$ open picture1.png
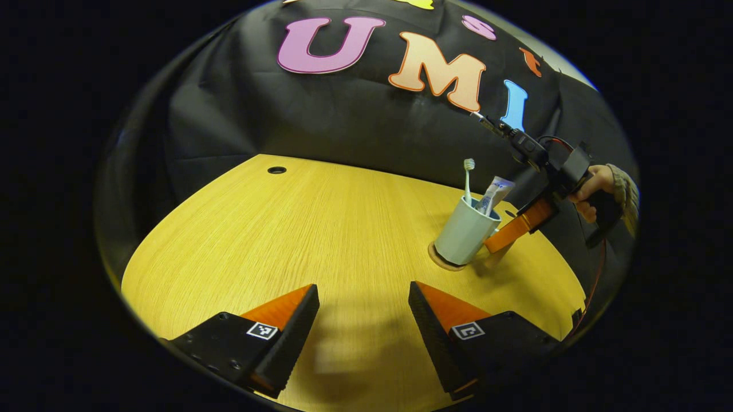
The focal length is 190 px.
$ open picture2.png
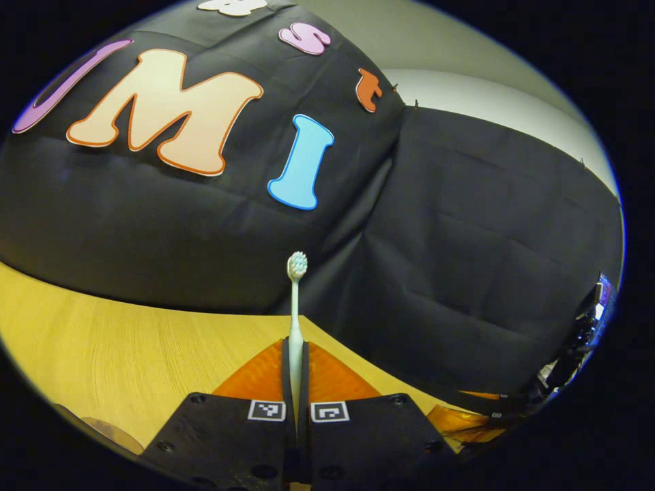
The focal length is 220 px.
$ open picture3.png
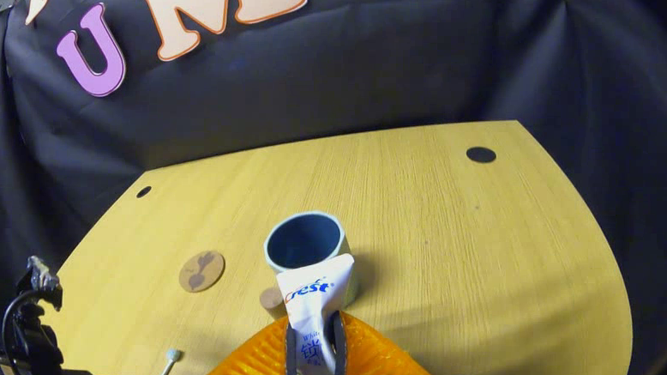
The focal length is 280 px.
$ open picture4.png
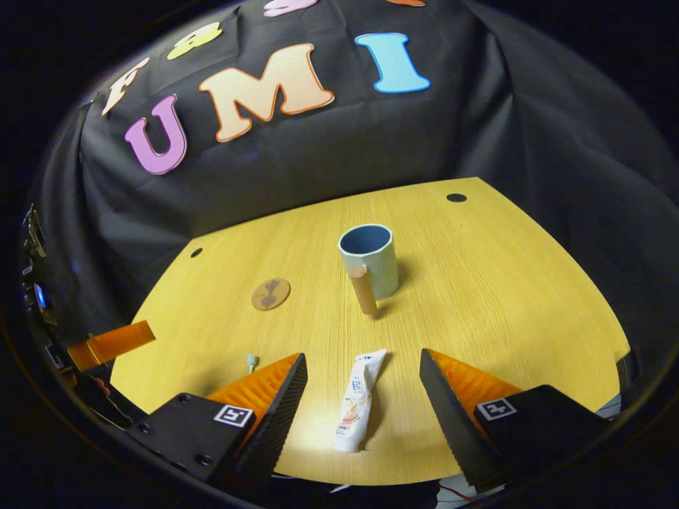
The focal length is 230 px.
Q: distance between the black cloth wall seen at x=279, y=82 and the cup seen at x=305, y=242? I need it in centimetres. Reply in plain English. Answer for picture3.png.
42.8 centimeters or so.

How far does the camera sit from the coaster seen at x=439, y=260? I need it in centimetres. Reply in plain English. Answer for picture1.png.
Approximately 28.3 centimeters.

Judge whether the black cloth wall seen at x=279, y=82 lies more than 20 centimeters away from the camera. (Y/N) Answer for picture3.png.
Y

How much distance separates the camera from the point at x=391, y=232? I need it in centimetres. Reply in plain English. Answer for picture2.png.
75.9 centimeters.

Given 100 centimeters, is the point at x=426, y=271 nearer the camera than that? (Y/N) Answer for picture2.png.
Y

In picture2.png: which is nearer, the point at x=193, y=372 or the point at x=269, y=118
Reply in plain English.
The point at x=193, y=372 is closer.

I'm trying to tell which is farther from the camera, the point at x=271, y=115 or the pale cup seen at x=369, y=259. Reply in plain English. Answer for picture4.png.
It's the point at x=271, y=115.

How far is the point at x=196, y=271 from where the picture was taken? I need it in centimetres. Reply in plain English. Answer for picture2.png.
The camera is 41.4 centimeters from the point at x=196, y=271.

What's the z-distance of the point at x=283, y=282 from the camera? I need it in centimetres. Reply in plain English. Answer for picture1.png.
About 18.9 centimeters from the camera.

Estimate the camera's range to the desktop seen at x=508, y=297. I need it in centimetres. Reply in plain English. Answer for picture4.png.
The depth is 25.4 centimeters.

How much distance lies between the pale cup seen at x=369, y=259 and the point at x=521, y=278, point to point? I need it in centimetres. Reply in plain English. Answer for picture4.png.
roughly 24.8 centimeters

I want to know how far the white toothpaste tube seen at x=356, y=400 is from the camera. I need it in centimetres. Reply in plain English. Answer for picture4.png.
19.5 centimeters or so.

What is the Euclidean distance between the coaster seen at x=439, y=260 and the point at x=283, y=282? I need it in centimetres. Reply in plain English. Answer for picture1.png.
I'd say 24.4 centimeters.

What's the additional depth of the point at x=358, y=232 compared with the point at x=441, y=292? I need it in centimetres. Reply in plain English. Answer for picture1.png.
The point at x=358, y=232 sits 18.8 centimeters further back.

